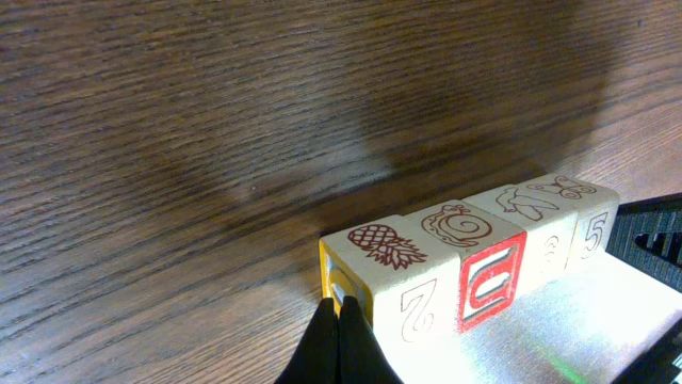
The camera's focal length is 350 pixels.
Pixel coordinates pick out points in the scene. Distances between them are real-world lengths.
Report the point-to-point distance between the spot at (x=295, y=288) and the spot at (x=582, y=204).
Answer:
10.9 centimetres
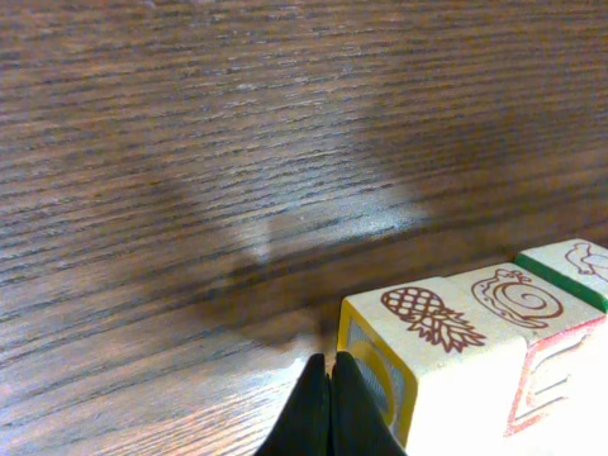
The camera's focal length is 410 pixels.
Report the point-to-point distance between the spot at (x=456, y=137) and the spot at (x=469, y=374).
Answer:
5.3 centimetres
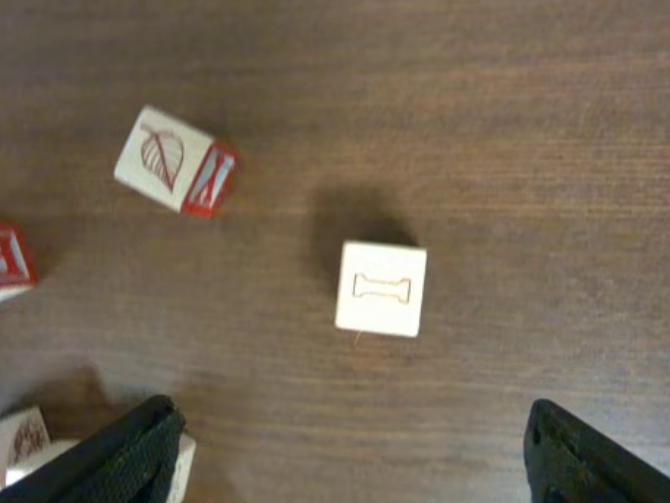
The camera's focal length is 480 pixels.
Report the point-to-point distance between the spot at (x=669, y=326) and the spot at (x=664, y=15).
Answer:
12.6 centimetres
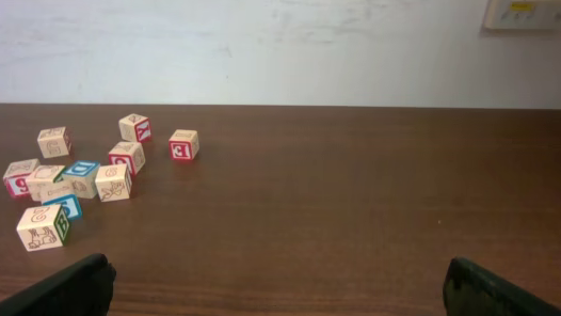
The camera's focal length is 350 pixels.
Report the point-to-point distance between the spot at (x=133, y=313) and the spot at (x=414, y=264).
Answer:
24.4 centimetres
